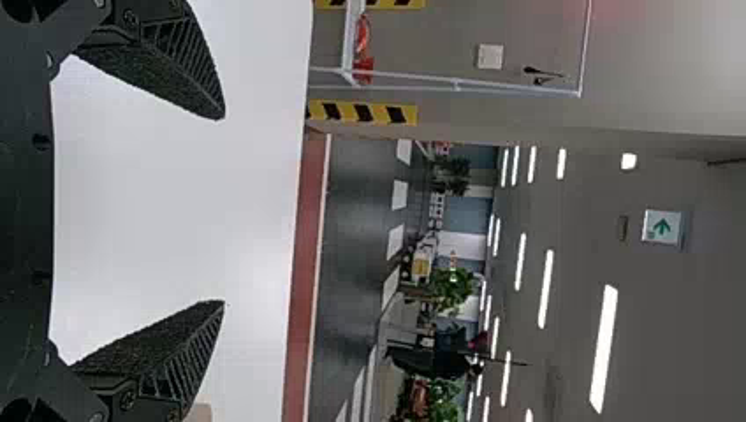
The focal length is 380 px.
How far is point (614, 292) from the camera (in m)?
3.689
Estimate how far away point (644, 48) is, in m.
1.865
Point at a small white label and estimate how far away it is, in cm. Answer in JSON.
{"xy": [662, 225], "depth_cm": 269.3}
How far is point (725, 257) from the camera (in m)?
2.280
